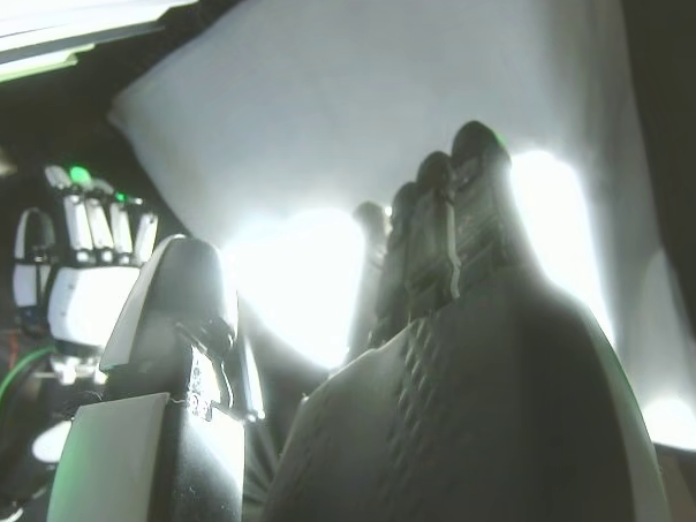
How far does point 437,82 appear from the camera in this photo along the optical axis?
0.274 m

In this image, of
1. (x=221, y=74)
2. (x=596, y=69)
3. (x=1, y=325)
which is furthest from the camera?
(x=1, y=325)

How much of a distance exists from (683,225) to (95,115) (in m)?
0.653

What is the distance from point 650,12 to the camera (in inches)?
11.13

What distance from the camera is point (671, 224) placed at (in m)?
0.374

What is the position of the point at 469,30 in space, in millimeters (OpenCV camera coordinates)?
(79, -150, 248)

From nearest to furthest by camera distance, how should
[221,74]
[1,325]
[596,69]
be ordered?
[596,69] < [221,74] < [1,325]

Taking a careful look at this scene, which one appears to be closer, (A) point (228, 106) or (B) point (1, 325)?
(A) point (228, 106)

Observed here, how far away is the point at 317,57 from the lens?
0.998 feet

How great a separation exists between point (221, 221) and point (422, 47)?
1.000ft

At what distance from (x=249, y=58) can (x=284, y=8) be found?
5.3cm

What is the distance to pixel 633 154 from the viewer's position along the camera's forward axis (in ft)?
1.073

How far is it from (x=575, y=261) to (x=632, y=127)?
0.128 metres

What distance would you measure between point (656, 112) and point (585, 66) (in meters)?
0.136

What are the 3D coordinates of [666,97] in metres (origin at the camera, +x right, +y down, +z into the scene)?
(0.275, -0.142, 0.311)

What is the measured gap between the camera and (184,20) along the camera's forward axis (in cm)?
33.6

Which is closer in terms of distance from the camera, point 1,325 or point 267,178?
point 267,178

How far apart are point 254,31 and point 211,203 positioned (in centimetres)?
20.2

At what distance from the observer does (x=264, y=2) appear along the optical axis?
29.9 cm

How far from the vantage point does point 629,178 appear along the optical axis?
12.98 inches

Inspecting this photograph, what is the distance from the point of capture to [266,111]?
35.2cm

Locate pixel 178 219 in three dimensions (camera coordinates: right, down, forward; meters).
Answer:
(-0.217, -0.053, 0.507)
